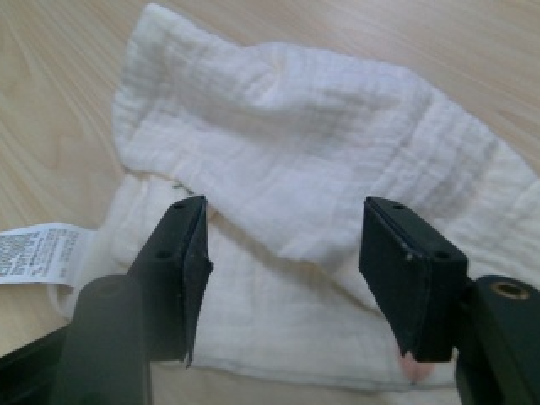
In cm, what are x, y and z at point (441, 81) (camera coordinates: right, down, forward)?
(9.1, -6.4, 19.8)

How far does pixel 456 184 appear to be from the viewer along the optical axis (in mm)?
161

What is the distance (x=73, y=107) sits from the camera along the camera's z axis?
21.8 cm

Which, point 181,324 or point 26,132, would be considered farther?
point 26,132

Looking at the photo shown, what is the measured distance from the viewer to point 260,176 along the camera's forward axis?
17.2 cm

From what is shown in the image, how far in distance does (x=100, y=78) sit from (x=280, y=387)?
0.679ft

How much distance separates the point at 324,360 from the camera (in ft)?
0.46

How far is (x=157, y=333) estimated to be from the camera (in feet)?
0.23

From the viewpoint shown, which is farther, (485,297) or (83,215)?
(83,215)

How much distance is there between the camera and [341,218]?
0.15m

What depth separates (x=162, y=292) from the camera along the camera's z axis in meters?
0.07

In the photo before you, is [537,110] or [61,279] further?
[537,110]

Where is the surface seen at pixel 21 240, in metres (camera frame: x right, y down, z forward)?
(-0.118, 0.018, 0.167)

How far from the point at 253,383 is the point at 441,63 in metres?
0.19

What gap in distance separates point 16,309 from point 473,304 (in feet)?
0.59

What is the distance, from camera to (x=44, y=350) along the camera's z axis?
0.06 meters

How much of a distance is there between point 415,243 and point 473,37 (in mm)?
188
